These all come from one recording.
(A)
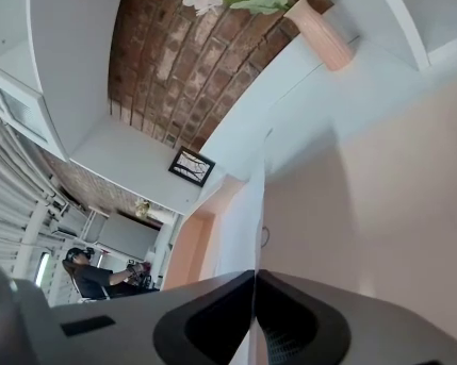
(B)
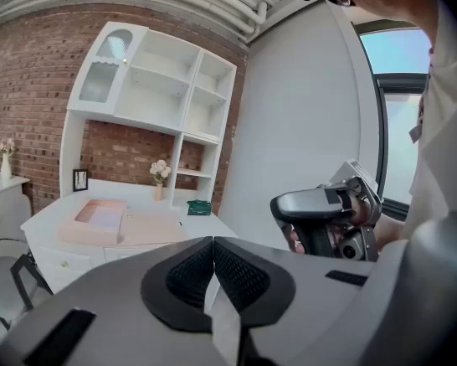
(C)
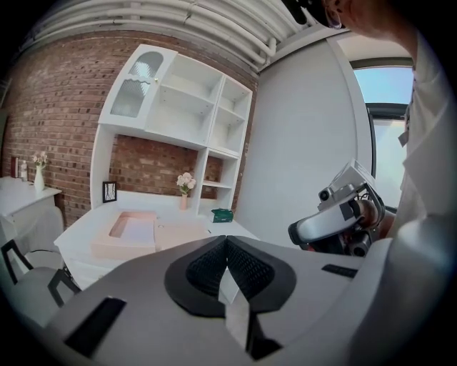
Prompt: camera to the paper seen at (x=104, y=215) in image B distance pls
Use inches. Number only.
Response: 17.3

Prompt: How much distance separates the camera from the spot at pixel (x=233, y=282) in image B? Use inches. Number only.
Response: 3.2

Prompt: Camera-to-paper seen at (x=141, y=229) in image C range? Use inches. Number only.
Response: 16.7

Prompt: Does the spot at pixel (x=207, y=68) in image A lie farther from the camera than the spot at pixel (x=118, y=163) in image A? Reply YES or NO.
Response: NO

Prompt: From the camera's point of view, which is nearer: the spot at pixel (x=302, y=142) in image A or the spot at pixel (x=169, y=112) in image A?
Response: spot at pixel (x=302, y=142) in image A

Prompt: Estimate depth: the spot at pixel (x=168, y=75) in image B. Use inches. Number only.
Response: 22.1

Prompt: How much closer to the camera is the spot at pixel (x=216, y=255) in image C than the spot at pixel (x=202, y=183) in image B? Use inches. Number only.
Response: 37.2

